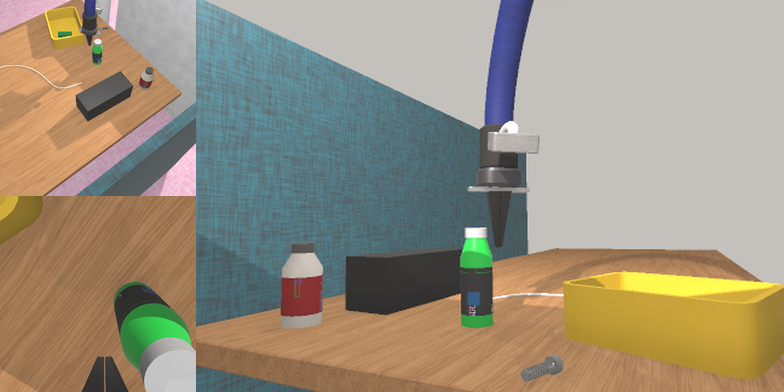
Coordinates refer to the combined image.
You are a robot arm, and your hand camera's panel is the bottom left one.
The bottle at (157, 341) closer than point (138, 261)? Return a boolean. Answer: true
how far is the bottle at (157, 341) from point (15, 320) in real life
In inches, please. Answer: around 6.5 inches
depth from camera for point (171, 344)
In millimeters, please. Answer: around 104 millimeters
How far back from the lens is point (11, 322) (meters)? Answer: around 0.232 meters
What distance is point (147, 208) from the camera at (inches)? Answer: around 8.1 inches
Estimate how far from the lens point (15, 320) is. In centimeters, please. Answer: around 23.1 centimeters
